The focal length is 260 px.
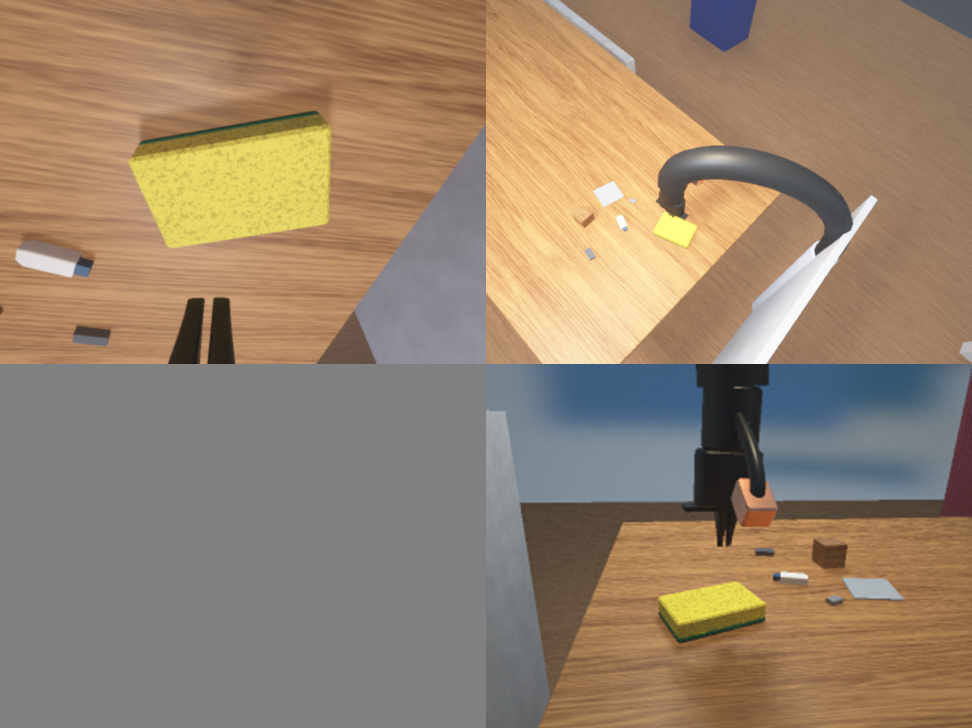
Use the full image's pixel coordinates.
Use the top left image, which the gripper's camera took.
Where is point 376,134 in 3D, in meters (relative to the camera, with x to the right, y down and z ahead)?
(0.088, -0.031, 0.174)

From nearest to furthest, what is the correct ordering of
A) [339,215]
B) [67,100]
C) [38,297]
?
[67,100] → [339,215] → [38,297]

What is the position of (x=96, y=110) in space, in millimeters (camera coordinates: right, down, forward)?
(-85, -42, 155)

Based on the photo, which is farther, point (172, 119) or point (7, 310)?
point (7, 310)

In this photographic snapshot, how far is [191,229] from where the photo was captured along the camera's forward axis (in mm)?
177

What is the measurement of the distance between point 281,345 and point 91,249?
9.89 inches

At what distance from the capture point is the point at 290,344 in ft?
1.073

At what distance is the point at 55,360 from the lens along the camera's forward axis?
1.042ft

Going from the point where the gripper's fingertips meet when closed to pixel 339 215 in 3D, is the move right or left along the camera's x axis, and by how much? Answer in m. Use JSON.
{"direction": "right", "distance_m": 0.092}

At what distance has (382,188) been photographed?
19.9 centimetres

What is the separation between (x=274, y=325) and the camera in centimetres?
30.0

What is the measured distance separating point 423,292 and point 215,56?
1.745 feet

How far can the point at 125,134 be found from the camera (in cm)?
16.5

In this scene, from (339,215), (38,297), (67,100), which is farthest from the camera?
(38,297)

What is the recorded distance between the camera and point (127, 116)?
0.158 m

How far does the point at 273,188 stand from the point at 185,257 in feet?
0.374

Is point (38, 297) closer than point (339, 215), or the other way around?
point (339, 215)

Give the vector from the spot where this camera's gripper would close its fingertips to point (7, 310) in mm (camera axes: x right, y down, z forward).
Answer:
(-215, 77, 150)

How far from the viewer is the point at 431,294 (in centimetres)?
44.9

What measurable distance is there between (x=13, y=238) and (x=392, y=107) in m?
0.290

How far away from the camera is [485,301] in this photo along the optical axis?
1.199ft

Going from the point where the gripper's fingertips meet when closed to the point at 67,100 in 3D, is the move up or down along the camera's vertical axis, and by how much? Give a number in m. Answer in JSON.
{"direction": "up", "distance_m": 0.094}

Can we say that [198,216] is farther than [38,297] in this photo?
No

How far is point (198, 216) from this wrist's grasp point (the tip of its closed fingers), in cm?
7.0

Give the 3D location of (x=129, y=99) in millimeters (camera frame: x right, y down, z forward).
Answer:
(-66, -47, 153)

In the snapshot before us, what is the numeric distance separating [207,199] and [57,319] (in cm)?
23.8

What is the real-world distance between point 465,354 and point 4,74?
0.597 metres
